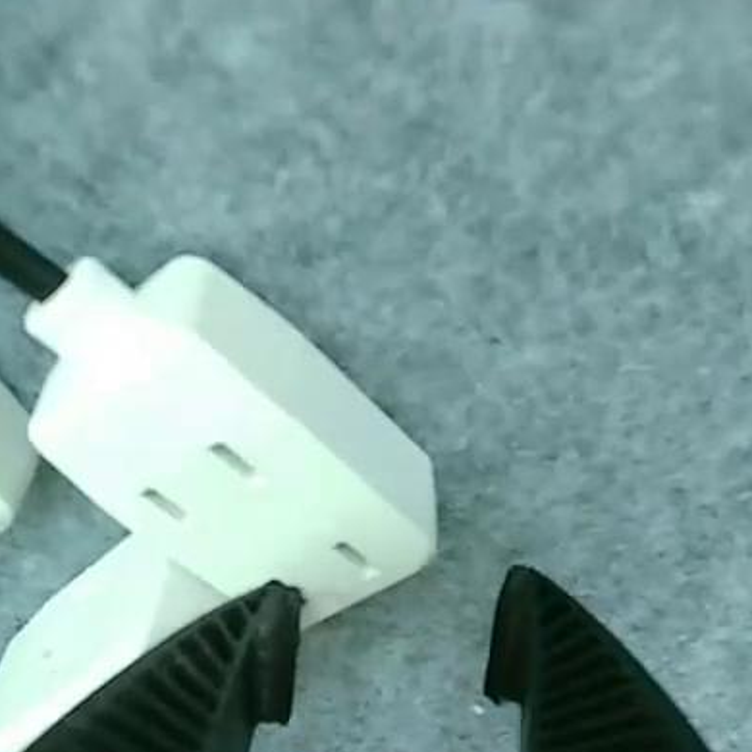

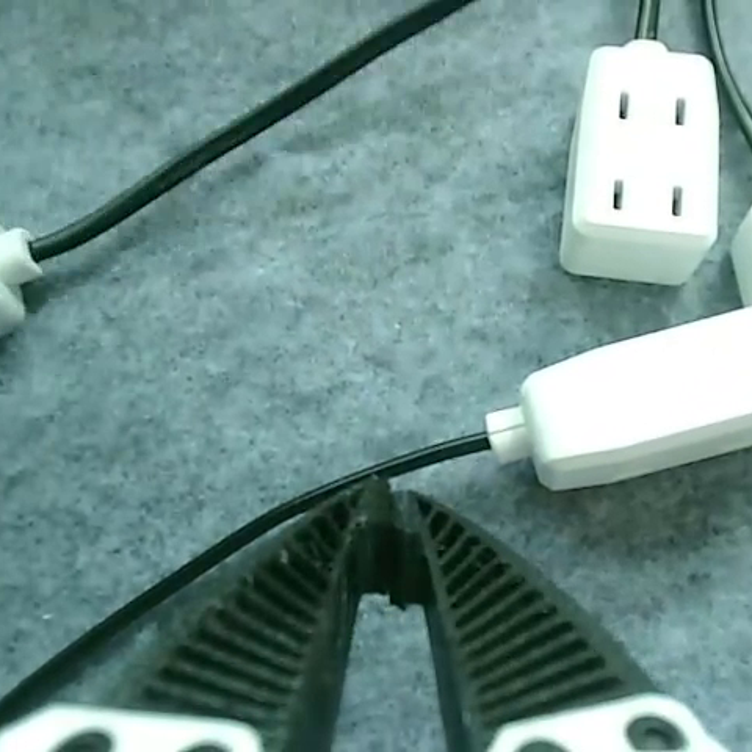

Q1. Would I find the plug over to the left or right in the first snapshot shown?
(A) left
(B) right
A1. A

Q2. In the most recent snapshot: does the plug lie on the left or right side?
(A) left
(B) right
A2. B

